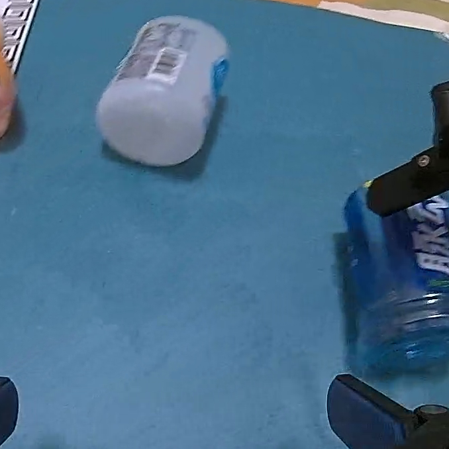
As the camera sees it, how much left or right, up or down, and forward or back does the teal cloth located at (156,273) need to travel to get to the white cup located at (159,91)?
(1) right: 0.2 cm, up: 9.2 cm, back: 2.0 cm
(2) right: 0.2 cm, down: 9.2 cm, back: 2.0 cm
1
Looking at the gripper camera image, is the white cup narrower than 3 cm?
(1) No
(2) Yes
1
